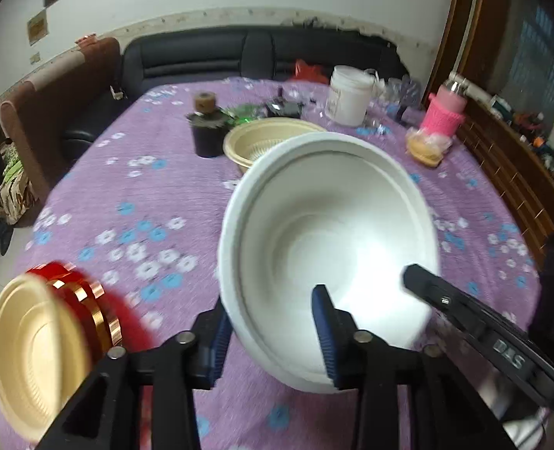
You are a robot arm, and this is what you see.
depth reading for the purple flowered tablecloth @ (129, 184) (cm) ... 28.9
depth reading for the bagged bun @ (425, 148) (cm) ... 37.5
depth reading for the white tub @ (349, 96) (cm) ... 37.8
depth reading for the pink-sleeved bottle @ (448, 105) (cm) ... 33.8
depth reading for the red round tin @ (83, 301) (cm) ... 15.1
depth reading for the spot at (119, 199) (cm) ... 27.1
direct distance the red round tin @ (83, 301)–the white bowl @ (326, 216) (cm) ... 21.8
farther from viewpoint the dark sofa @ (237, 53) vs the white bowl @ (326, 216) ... dark sofa
